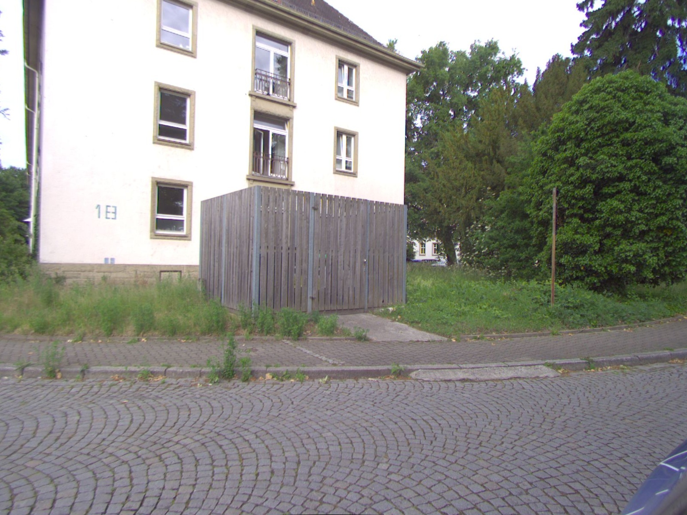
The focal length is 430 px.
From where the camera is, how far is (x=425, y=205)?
87.9ft

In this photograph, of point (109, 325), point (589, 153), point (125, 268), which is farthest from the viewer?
point (125, 268)

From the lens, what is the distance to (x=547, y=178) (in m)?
13.9

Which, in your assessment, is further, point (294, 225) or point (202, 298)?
point (202, 298)

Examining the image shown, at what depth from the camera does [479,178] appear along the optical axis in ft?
76.9

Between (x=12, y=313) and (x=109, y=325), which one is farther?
(x=12, y=313)

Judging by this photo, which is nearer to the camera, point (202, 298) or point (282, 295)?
point (282, 295)

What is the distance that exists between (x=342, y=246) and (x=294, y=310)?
1756mm

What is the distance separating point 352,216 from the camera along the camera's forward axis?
947 cm

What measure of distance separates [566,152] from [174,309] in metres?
11.7

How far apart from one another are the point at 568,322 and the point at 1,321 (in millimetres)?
11035

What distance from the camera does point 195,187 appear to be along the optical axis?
660 inches

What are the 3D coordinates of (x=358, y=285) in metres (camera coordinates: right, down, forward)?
(0.33, 0.61, 9.66)

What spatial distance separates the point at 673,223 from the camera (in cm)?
1186

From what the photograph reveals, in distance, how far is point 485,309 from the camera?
9105 millimetres

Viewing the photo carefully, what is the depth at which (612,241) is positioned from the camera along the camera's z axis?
1248 centimetres

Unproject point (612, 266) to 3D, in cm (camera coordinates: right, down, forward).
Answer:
(766, 24, 1238)

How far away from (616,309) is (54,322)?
11.6 m

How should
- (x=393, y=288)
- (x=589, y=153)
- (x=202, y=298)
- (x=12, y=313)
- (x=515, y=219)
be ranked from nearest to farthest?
1. (x=12, y=313)
2. (x=202, y=298)
3. (x=393, y=288)
4. (x=589, y=153)
5. (x=515, y=219)

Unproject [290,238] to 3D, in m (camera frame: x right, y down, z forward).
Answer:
(-1.06, -0.36, 8.48)

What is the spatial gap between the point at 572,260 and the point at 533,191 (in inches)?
121

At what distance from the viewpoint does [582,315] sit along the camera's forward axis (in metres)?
9.72

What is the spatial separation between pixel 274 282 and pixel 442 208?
17.3 m
